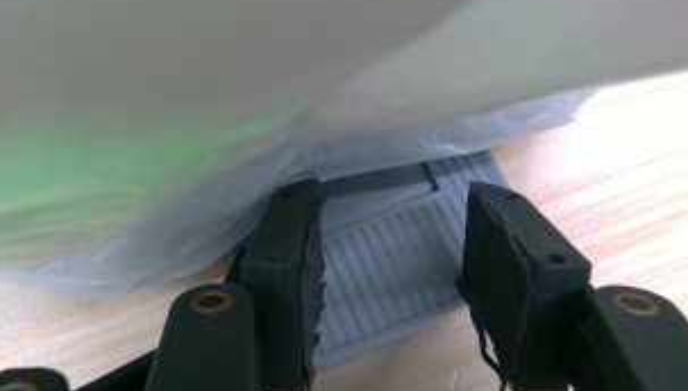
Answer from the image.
[request] Depth of pixel (643, 219) minus depth of pixel (228, 217)? (Unit: cm)
[reply] 3.0 cm
[request] Find the depth of the bin pedal at (389, 260). (Unit: cm)
[reply] 10.5 cm
[request] depth check: pixel (412, 264) beyond pixel (591, 148)?
[reply] no
[request] Does the camera see pixel (607, 262) at a greater distance than pixel (296, 321)?
[reply] yes
